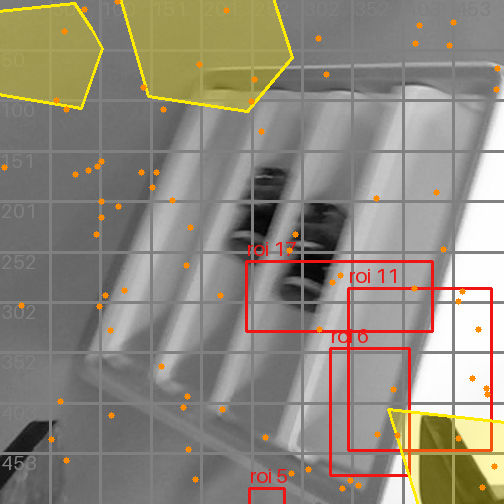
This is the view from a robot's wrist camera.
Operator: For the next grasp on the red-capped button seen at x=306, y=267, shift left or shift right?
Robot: With respect to the fingers, the red-capped button seen at x=306, y=267 is located on the right.
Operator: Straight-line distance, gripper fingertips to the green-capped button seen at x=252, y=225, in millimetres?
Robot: The gap from the gripper tips to the green-capped button seen at x=252, y=225 is around 320 mm.
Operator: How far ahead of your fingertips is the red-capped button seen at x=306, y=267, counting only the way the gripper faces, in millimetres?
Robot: The axial distance from the jaws to the red-capped button seen at x=306, y=267 is 276 mm.
